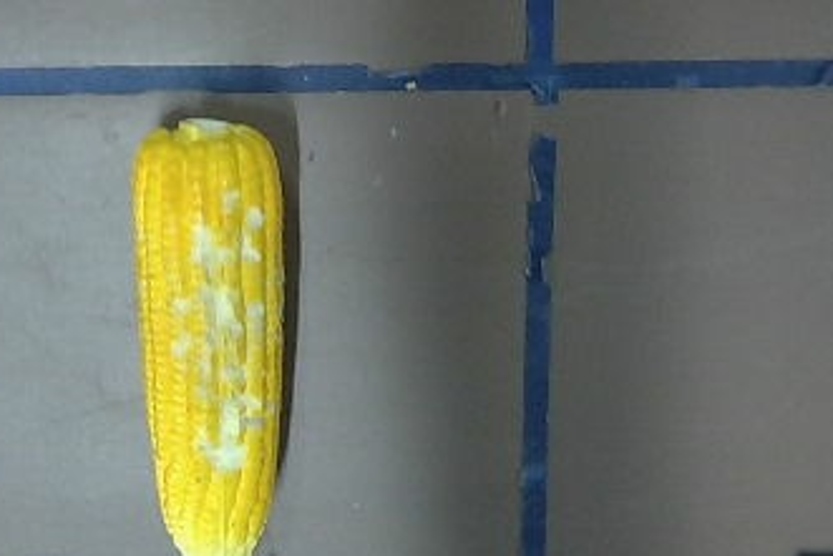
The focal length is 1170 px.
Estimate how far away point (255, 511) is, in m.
0.42
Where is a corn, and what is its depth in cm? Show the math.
Location: (207, 192)
Edges: (145, 365), (280, 360)
Apparent span = √((280 − 145)² + (365 − 360)²) = 135 px
True span ≈ 4.7 cm
Depth = focal length × true span ÷ apparent span = 1170 × 4.7 ÷ 135 = 40.7 cm
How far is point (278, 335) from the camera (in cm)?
41.1
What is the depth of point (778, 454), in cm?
45.7
